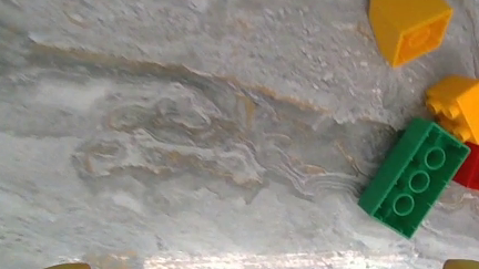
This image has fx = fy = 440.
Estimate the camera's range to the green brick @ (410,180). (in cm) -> 24.8 cm
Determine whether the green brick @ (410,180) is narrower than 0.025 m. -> no
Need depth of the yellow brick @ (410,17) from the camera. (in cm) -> 22.3 cm
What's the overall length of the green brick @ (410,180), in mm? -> 63 mm
